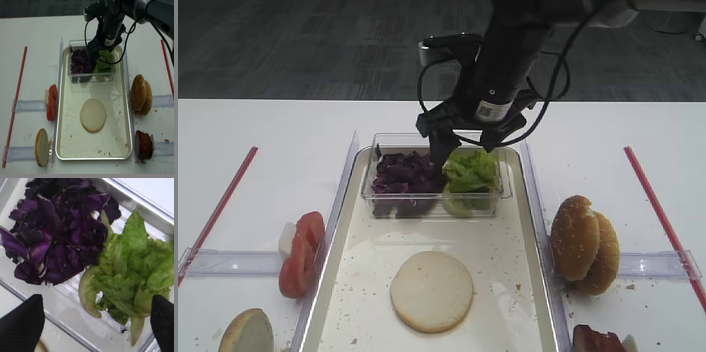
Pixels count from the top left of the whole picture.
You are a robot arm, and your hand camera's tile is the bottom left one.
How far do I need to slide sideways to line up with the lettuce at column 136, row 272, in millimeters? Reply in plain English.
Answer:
The lateral offset of the lettuce at column 136, row 272 from the gripper fingertips is 37 millimeters to the right.
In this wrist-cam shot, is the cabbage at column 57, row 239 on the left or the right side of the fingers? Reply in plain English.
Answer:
To center on the cabbage at column 57, row 239, the arm must translate left.
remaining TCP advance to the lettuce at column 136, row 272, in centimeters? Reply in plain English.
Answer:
The forward offset of the lettuce at column 136, row 272 from the gripper's fingertips along the gripper's pointing direction is 5.2 centimeters.
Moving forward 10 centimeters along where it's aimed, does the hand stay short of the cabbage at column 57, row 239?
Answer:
No
